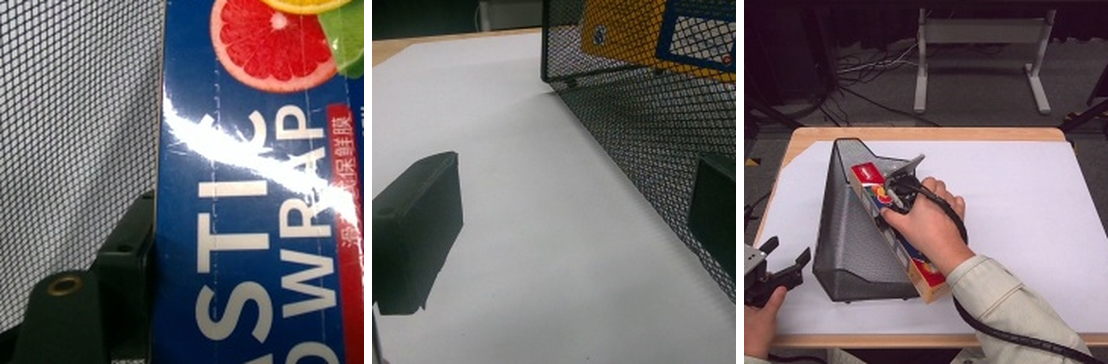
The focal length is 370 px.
From where this photo was taken, how far away is the spot at (363, 275)? Roughly is fine. Answer in a sentence. The depth is 7 cm.
In this picture, how far from the camera is the file holder @ (16, 134)? Roughly is fine. Answer in a sentence. The file holder @ (16, 134) sits about 25 cm away.
Which object has the greater depth, the spot at (289, 103) or the spot at (6, 139)? Answer in a sentence. That would be the spot at (6, 139).
how far away is the plastic wrap box @ (272, 203) from the camera in this shot
Roughly is fine. Answer in a sentence. The plastic wrap box @ (272, 203) sits about 7 cm away.
Estimate the camera's range to the spot at (323, 306). Roughly is fine. Tell me briefly. Depth: 7 cm.
Depth of the spot at (239, 246) from the viewer? Roughly is fine. Answer in a sentence. The camera is 7 cm from the spot at (239, 246).
Would the spot at (340, 172) be more than 4 cm from the camera in this shot? yes
What's the depth of the spot at (280, 246) in this frame? Roughly is fine. Tell me briefly. 7 cm from the camera.
